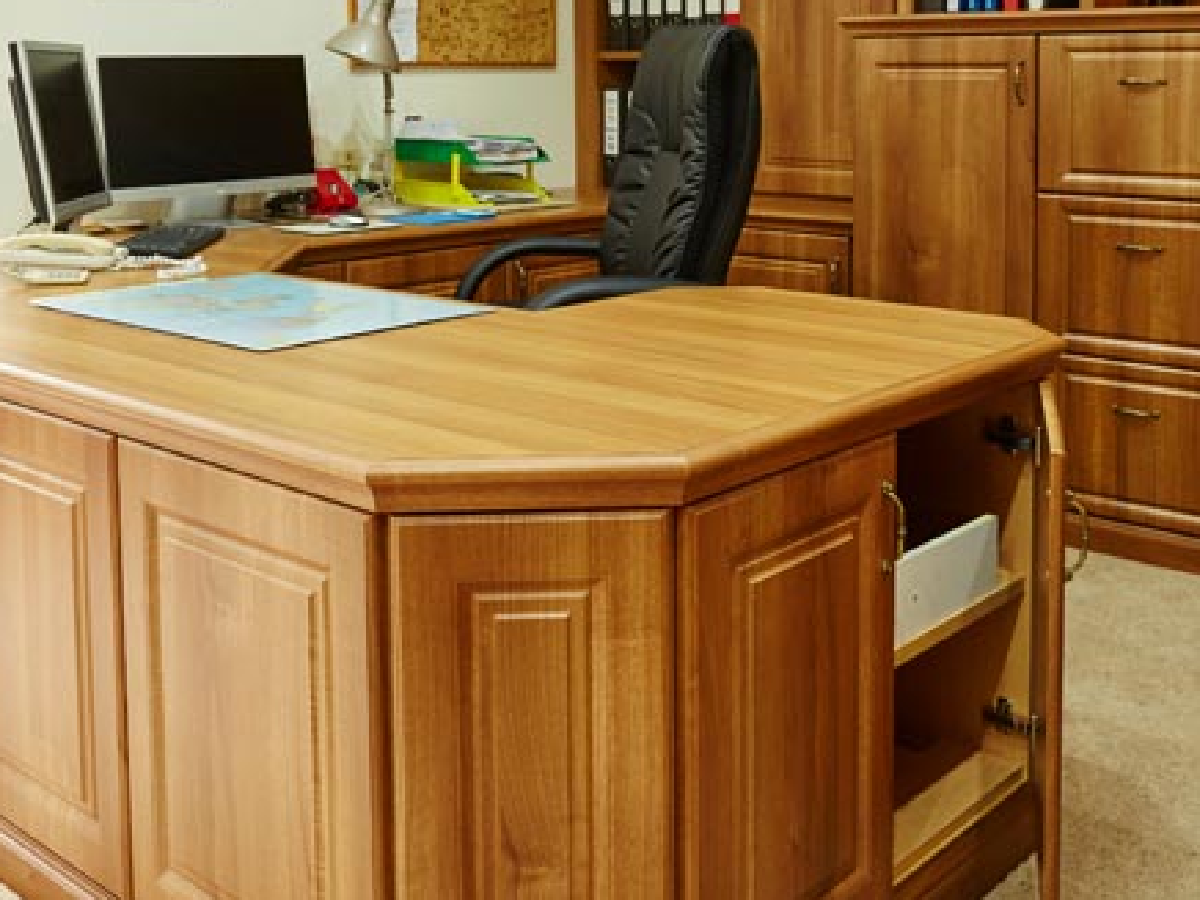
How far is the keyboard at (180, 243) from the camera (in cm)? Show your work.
Endpoints: (124, 241), (220, 241)
Physical span ~ 19.6 cm
Span in the image = 220 - 124 = 96 px
Focal length ~ 1780 px
Distance from the camera = focal length * physical span / span in the image = 1780 * 19.6 / 96 = 363.4 cm
